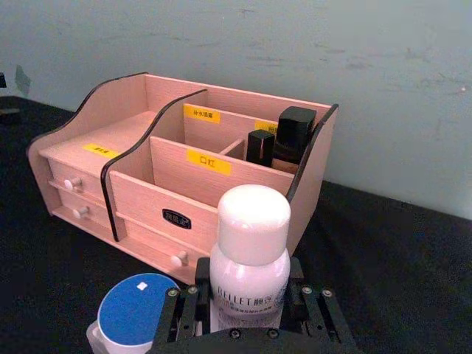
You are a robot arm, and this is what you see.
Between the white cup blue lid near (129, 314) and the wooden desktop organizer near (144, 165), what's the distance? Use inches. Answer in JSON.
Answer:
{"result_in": 6.3}
